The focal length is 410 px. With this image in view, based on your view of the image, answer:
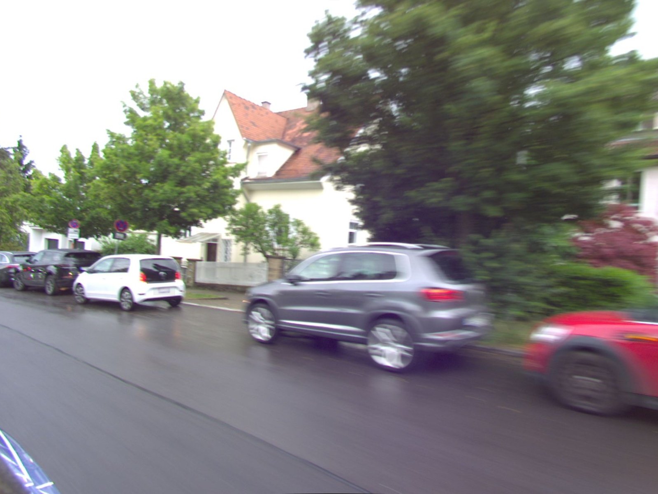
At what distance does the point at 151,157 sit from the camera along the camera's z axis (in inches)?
564

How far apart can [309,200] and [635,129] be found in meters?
14.6

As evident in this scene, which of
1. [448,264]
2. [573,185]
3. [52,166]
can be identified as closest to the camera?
[448,264]

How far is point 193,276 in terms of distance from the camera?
20.1 meters

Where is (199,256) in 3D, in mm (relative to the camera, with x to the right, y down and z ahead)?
(-7546, 524, 24036)

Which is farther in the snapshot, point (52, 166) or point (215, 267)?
point (52, 166)

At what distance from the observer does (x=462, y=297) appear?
15.7ft

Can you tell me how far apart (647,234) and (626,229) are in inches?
23.8

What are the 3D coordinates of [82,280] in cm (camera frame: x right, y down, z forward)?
(-718, 93, 1212)

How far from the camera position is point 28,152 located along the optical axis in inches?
1615

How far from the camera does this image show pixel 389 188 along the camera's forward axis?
26.9 ft

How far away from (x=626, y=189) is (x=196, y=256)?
21391 mm

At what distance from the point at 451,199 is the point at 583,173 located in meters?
2.02

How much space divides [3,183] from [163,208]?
28.3 m

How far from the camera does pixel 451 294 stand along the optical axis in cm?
501

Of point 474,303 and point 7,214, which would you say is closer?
point 474,303

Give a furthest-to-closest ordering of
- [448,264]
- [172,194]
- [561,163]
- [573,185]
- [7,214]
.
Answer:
1. [7,214]
2. [172,194]
3. [561,163]
4. [573,185]
5. [448,264]

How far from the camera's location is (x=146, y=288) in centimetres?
1096

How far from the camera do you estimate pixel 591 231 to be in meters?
11.2

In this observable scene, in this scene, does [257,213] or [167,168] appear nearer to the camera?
[167,168]

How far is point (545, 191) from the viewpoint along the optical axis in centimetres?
704

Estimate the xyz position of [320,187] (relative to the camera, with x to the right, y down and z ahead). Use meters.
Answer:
(-0.40, -2.61, 18.71)

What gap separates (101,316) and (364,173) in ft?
27.4
